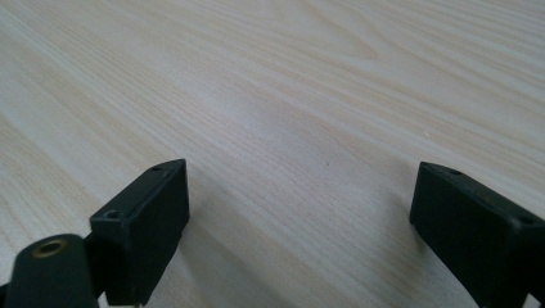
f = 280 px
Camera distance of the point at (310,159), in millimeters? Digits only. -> 112
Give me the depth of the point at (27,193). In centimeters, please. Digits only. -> 10.5
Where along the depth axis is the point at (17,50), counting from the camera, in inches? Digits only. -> 5.6
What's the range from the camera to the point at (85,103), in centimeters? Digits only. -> 12.7
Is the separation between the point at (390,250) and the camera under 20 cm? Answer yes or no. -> Yes.
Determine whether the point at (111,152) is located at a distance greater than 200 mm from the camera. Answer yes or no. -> No.
